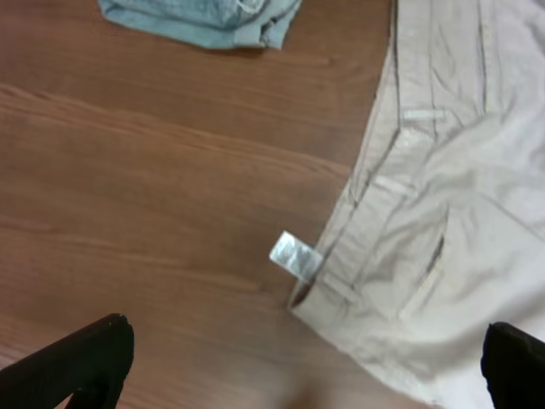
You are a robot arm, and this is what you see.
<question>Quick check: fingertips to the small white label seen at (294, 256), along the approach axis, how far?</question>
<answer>Close to 29 cm.</answer>
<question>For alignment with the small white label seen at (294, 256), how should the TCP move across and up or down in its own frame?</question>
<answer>Move the gripper 2 cm to the left and 17 cm down.</answer>
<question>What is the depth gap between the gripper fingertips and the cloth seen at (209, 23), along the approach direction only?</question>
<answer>Still 41 cm.</answer>
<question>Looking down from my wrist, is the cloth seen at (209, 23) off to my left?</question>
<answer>yes</answer>
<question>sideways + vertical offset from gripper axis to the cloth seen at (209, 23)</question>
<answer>The alignment correction needed for the cloth seen at (209, 23) in the gripper's frame is 12 cm to the left and 7 cm up.</answer>
